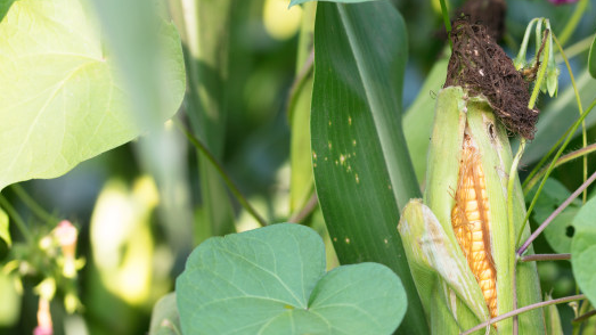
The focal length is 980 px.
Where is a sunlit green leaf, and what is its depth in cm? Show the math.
Pixel: (276, 303)
Edges: (180, 317), (401, 289)
Size in the image = √((401 - 180)² + (317 - 289)²) = 223 px
Physical size ≈ 9.2 cm
Distance = focal length × physical size / size in the image = 980 × 9.2 / 223 = 40.4 cm
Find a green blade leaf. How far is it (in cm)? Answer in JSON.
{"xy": [366, 153], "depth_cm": 53.5}
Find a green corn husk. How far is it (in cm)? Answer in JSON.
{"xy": [471, 305], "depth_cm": 43.9}
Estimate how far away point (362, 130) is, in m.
0.534
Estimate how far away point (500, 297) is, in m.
0.449
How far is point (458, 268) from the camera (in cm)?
43.6
